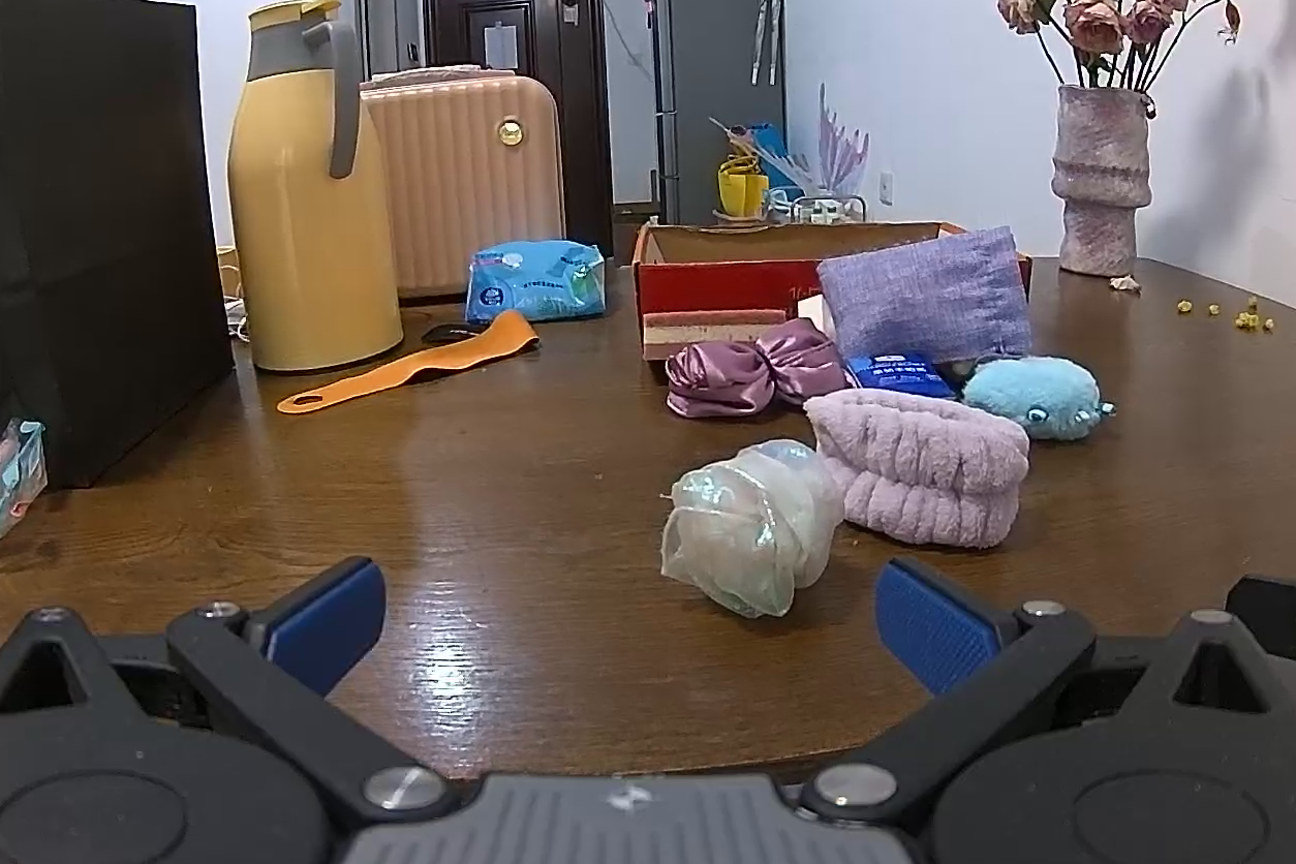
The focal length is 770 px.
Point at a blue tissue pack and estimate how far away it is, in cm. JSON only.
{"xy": [542, 278], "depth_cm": 71.1}
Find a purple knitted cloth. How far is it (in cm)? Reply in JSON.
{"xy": [949, 297], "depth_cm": 47.3}
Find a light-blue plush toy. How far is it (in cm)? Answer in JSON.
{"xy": [1047, 395], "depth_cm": 39.9}
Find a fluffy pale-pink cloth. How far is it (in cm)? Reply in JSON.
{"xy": [926, 469], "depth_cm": 31.0}
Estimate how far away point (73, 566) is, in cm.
31.0
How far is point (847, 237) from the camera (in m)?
0.787
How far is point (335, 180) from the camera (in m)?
0.569
